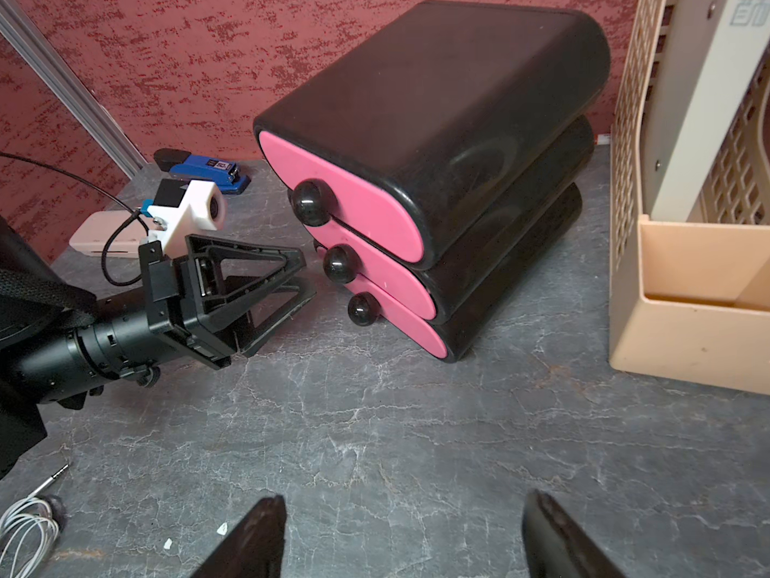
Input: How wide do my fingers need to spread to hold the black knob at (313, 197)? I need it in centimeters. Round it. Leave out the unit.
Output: 3
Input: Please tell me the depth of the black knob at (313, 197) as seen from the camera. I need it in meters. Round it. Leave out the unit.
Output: 0.24
